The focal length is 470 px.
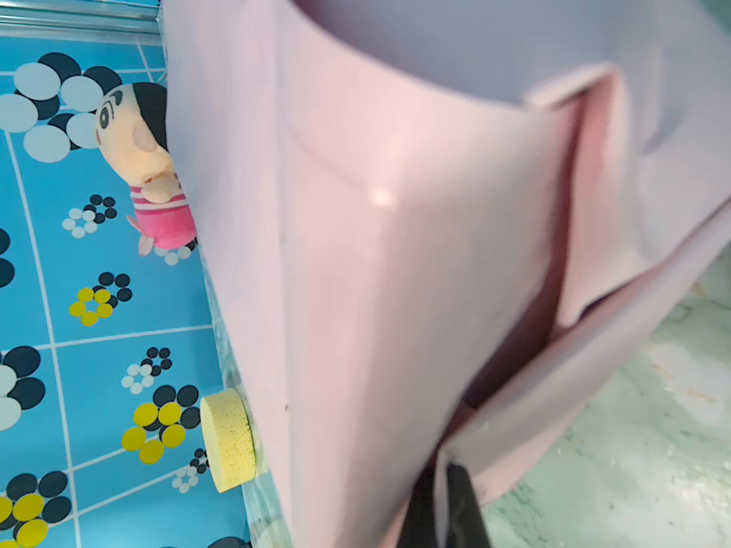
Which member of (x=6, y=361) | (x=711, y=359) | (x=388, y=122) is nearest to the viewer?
(x=388, y=122)

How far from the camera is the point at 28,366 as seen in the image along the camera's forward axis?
0.65 m

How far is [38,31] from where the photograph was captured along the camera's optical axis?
0.64m

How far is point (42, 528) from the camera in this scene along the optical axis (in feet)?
2.14

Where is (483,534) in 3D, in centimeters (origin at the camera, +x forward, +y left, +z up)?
(7.7, -1.9, -3.8)

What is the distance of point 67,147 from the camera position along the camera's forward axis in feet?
2.19

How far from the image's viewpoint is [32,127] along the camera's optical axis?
25.73 inches

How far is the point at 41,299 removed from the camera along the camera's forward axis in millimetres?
655

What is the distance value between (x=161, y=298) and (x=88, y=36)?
0.35 m

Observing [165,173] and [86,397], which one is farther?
[86,397]

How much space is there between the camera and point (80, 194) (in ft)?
2.21

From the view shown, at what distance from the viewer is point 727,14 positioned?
0.287 feet

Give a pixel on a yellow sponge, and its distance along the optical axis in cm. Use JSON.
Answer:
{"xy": [227, 439], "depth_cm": 54.5}

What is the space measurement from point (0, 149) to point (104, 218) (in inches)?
5.30

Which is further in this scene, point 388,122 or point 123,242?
point 123,242

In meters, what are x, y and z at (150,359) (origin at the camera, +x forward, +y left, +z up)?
(0.703, 0.289, -0.106)

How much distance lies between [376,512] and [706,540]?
0.299 feet

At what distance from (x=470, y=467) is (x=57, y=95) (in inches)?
30.02
